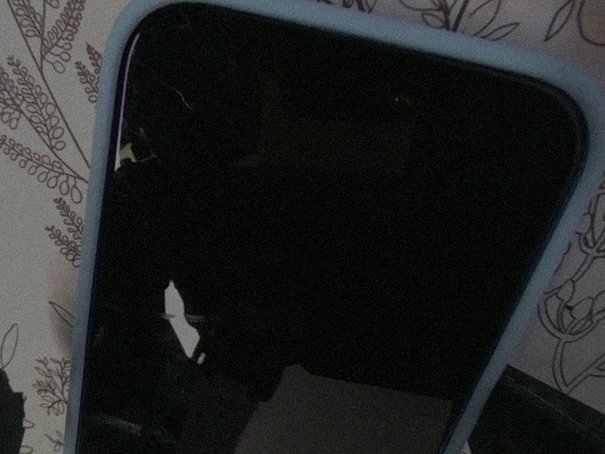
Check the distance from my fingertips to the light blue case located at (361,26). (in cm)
Estimated at 7.0 cm.
